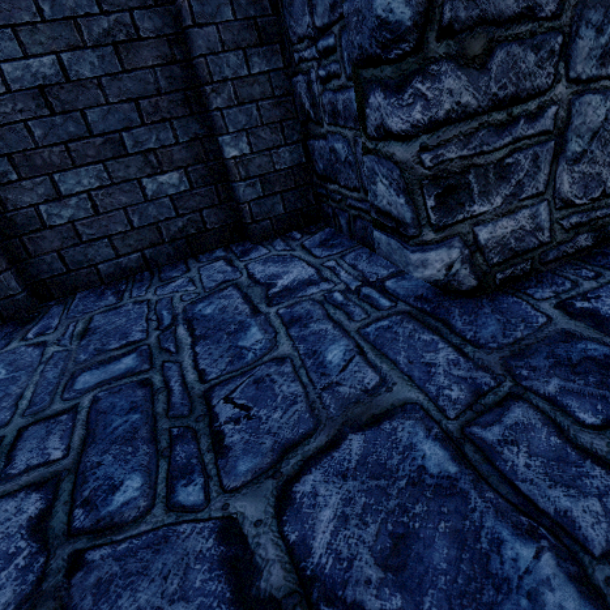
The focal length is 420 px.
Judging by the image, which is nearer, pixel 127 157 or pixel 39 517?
pixel 39 517

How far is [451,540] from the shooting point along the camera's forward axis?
3.66ft

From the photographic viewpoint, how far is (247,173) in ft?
11.5

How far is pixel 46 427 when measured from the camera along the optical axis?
2.05m

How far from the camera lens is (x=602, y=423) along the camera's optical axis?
1.28 meters

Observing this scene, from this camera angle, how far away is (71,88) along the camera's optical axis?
122 inches

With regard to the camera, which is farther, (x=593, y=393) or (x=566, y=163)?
(x=566, y=163)

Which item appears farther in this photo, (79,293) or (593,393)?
(79,293)

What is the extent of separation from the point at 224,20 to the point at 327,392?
285cm

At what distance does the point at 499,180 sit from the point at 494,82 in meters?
0.42

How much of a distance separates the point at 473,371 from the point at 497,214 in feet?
2.57

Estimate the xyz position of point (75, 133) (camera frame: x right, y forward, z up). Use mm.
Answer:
(-1686, 3207, 1277)

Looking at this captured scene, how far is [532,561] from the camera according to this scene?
102 centimetres

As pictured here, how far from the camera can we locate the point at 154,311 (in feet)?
9.62

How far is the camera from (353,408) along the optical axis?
64.7 inches

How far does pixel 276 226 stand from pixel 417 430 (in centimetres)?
264

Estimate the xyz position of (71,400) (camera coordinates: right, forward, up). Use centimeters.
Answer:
(-113, 220, -46)

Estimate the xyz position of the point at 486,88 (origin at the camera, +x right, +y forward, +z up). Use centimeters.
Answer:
(76, 164, 91)

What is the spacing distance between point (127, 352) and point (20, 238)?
1.63m

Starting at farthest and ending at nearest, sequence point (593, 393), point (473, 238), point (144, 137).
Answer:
point (144, 137), point (473, 238), point (593, 393)

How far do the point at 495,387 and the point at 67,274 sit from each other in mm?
3365

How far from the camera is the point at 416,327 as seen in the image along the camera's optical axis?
6.60 feet

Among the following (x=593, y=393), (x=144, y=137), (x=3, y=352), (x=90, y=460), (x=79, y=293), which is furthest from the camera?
(x=79, y=293)
